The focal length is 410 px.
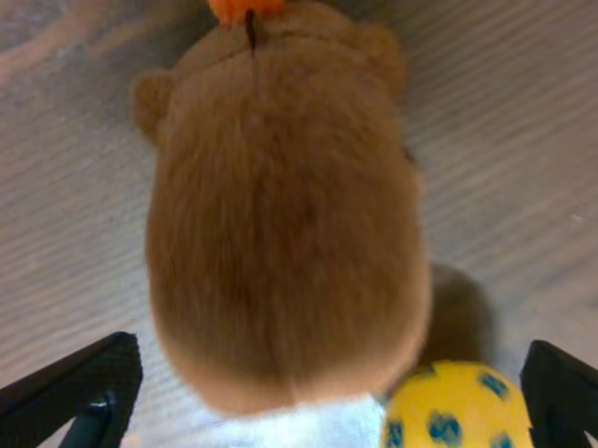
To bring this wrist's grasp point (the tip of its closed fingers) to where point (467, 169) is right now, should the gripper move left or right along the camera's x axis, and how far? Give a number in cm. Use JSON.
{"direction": "right", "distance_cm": 6.1}

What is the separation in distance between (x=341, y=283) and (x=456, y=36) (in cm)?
11.0

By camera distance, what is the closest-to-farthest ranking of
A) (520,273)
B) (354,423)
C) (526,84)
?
(526,84), (520,273), (354,423)

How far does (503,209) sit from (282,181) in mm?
116

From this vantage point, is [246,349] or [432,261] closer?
[246,349]

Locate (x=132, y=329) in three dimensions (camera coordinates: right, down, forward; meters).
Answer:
(-0.071, 0.045, 0.177)

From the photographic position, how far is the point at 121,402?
0.091 metres

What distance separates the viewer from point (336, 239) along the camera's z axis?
0.087m

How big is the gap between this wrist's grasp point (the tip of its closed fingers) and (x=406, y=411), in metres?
0.075

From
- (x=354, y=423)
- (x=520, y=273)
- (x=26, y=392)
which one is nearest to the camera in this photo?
(x=26, y=392)

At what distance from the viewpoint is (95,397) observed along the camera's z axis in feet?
0.270

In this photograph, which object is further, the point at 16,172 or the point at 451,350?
the point at 451,350

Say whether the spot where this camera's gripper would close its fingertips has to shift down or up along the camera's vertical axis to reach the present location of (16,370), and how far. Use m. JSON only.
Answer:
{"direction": "down", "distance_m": 0.029}

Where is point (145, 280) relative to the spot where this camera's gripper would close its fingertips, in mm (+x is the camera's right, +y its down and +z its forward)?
(-69, -11, 76)

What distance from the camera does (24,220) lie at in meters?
0.164

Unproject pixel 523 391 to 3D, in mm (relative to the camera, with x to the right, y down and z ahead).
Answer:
(53, 40, 92)

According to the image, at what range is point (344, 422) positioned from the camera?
191mm

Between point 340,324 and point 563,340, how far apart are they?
0.151 metres

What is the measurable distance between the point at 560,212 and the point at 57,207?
0.202 meters

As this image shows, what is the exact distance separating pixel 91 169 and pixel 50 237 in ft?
0.109

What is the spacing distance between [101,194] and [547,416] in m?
0.160

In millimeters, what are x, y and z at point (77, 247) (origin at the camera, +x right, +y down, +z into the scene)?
(-88, 9, 167)

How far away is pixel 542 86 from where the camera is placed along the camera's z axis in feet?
0.484

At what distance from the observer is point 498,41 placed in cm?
14.4

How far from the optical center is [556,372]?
7.8 centimetres

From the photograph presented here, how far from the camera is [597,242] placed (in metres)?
0.165

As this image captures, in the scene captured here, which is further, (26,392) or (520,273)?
(520,273)
